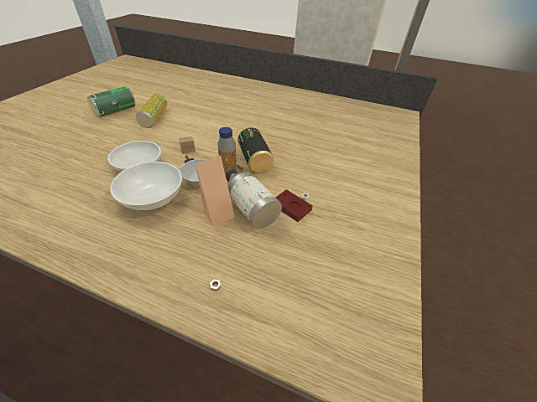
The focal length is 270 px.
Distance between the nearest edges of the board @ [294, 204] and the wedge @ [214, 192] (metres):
0.088 meters
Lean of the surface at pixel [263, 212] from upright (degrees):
1°
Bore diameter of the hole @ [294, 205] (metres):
0.025 meters
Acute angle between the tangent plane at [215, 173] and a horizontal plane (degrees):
72°
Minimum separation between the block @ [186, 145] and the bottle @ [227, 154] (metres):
0.101 meters
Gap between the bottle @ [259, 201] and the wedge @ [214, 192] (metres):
0.008 meters
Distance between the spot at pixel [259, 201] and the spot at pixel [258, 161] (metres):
0.169 meters
